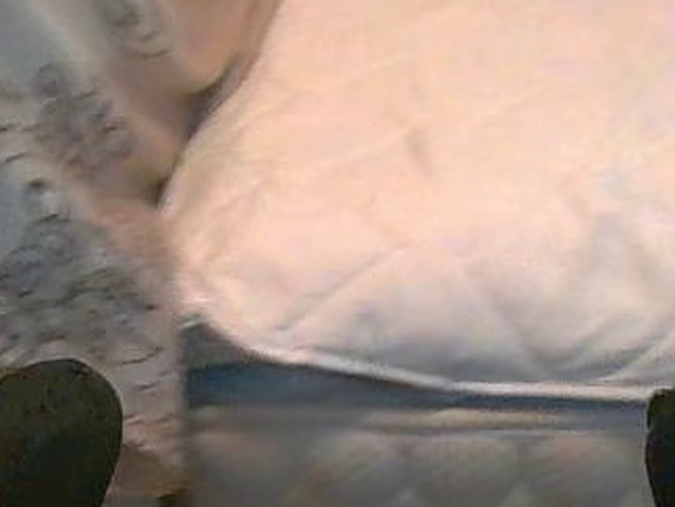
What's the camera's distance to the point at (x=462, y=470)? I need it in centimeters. About 50.1 cm.
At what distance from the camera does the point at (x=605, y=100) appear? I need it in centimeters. About 62.1 cm.
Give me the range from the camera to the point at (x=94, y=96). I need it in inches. About 20.6 in.
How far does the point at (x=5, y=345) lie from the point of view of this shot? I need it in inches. About 15.3 in.
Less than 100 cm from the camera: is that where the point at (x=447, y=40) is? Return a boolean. True
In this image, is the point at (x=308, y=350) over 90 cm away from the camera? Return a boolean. False
